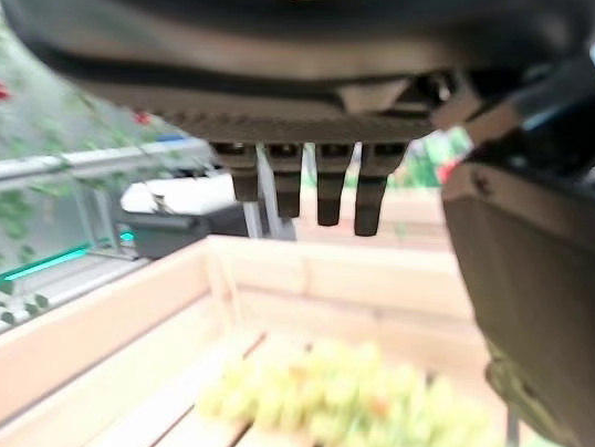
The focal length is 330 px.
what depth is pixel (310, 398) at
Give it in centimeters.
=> 27.3 cm
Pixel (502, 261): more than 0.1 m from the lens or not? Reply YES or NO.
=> NO
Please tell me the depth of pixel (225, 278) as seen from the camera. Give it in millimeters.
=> 432 mm
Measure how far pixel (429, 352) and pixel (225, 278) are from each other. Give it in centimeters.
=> 25.8 cm
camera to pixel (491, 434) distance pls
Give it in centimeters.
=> 23.1 cm
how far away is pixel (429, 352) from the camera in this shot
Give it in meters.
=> 0.324 m
